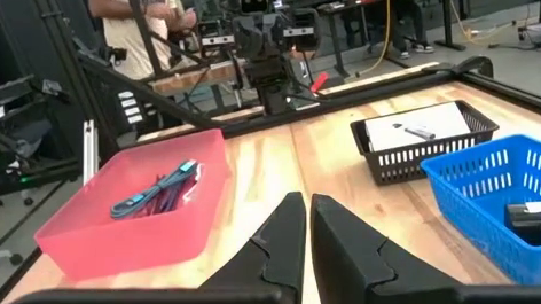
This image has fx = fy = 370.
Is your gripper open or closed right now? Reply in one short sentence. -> My gripper is closed or very nearly closed.
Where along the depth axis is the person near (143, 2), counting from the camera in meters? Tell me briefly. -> About 1.8 m from the camera.
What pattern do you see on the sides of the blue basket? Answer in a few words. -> Rows of slotted openings
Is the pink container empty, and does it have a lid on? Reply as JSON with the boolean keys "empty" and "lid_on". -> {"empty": false, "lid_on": false}
